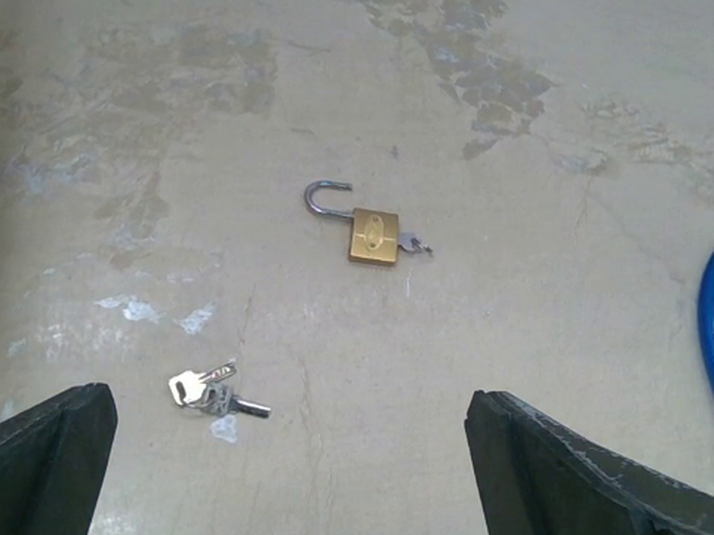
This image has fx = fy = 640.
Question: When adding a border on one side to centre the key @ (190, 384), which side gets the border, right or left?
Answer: Left.

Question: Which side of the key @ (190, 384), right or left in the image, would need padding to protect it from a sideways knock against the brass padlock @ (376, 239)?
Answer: Right.

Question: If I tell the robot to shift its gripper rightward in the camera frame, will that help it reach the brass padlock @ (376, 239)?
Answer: Yes.

